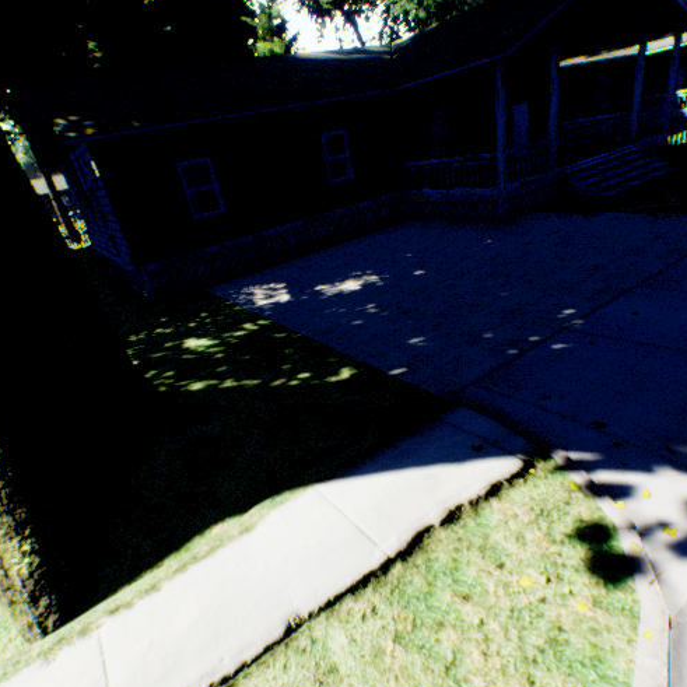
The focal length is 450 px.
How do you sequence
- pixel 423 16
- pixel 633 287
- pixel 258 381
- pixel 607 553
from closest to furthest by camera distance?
pixel 607 553 < pixel 258 381 < pixel 633 287 < pixel 423 16

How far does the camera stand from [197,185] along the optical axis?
23207 millimetres

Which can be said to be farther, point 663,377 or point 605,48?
point 605,48

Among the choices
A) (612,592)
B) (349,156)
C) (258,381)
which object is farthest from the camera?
(349,156)

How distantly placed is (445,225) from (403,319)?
8.22m

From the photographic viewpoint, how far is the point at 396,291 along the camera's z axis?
10288 millimetres

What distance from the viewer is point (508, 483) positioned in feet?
13.7

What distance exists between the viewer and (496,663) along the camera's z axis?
2.78 meters

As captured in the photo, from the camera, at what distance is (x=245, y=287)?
13229mm

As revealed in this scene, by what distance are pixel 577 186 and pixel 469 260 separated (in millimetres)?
6606

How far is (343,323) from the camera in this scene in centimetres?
909

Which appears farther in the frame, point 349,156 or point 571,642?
point 349,156

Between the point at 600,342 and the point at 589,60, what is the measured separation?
2604cm

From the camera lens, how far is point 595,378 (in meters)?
5.57

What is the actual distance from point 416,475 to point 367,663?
1.90 meters

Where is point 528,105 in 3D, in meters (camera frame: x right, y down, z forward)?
(8.32, -10.62, 20.76)

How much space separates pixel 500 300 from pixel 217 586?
23.1 ft

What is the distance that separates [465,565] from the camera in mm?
3470

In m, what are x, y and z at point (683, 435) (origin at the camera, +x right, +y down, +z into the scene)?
(3.40, 0.93, 4.41)

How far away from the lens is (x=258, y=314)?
10.7 metres

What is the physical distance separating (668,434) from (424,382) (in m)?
2.87

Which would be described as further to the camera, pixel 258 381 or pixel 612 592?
pixel 258 381

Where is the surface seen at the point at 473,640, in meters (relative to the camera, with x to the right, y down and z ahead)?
(0.89, 2.03, 2.94)
